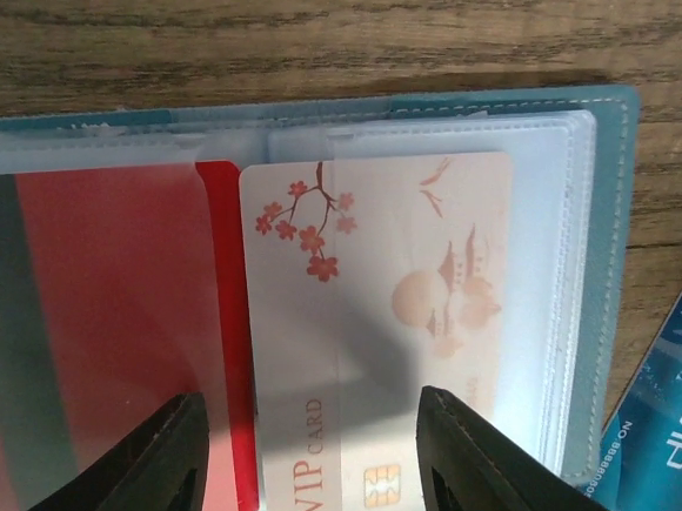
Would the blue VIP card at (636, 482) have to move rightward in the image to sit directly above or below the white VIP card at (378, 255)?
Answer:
No
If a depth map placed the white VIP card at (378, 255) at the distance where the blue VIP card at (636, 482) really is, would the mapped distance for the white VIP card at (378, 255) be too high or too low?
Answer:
Too high
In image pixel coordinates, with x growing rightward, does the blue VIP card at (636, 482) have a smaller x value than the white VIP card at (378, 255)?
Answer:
No
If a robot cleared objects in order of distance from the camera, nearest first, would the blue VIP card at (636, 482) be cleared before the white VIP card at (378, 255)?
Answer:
No
